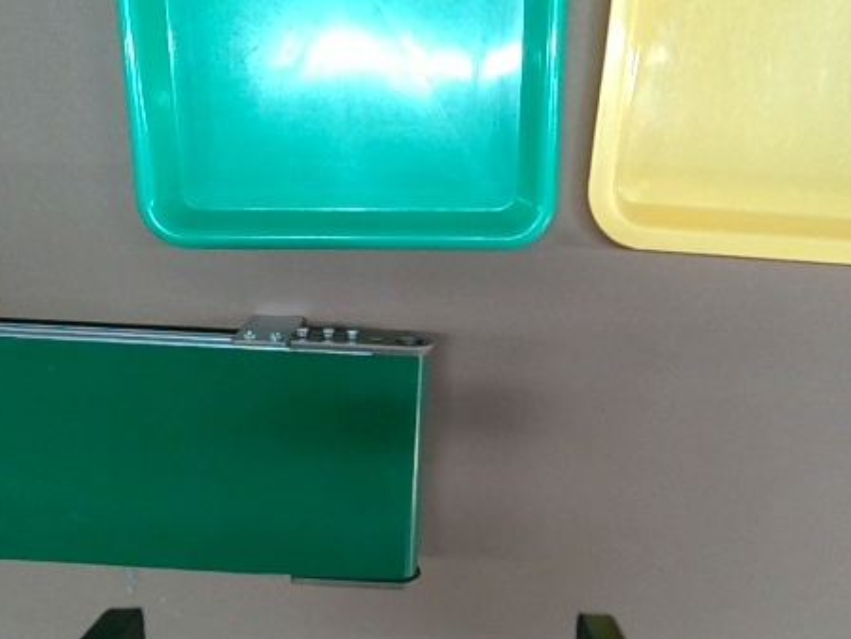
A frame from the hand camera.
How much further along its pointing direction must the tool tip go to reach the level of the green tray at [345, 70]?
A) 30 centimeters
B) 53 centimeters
A)
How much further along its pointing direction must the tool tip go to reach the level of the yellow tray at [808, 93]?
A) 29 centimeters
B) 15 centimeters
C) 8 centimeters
A)
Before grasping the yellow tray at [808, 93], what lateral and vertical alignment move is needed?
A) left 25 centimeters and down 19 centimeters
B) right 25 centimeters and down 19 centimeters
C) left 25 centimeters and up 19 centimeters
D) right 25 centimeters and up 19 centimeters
D)
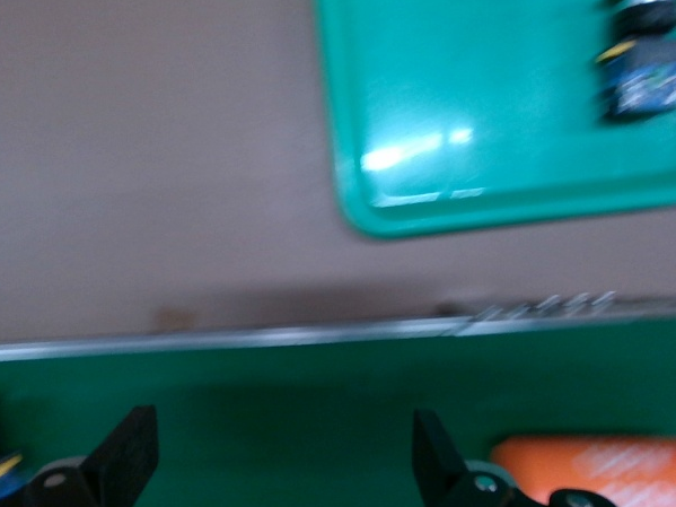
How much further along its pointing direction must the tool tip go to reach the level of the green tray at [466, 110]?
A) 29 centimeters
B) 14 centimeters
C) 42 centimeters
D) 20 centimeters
B)
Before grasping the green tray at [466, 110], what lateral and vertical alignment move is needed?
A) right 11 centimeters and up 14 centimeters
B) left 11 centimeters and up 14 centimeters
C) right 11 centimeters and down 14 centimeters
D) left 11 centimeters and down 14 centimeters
A)
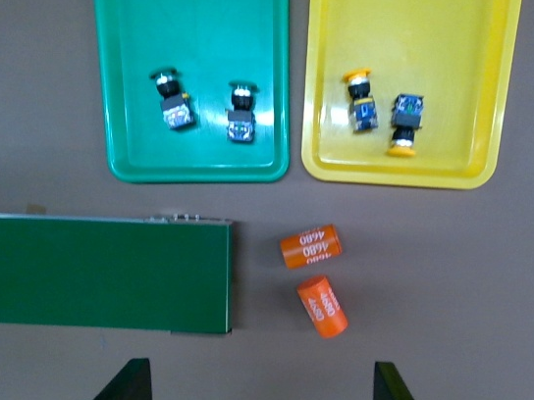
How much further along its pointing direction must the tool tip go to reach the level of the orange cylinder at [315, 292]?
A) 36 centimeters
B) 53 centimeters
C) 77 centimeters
A)
